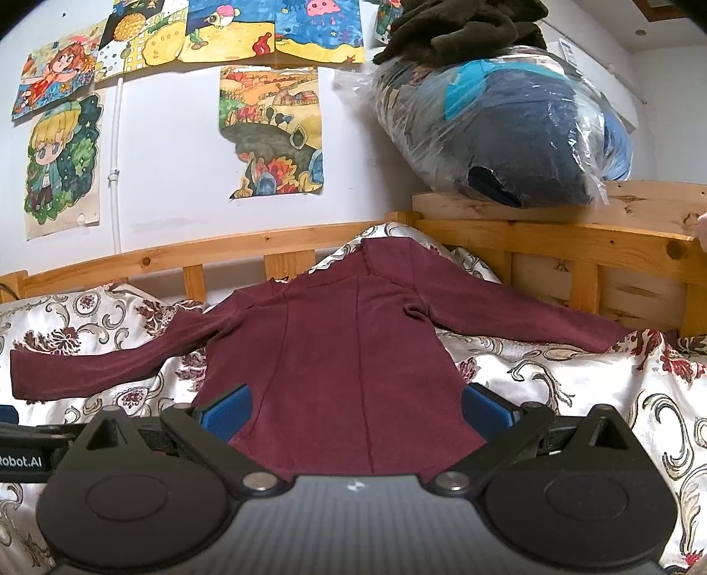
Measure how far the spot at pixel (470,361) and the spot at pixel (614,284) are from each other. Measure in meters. ~0.255 m.
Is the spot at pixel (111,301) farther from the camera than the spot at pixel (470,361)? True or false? True.
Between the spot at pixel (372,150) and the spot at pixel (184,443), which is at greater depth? The spot at pixel (372,150).
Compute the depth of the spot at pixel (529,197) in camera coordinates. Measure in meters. ~0.399 m.
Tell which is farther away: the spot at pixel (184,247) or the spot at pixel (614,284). The spot at pixel (184,247).
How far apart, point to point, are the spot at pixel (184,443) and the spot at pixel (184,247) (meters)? ~0.688 m.
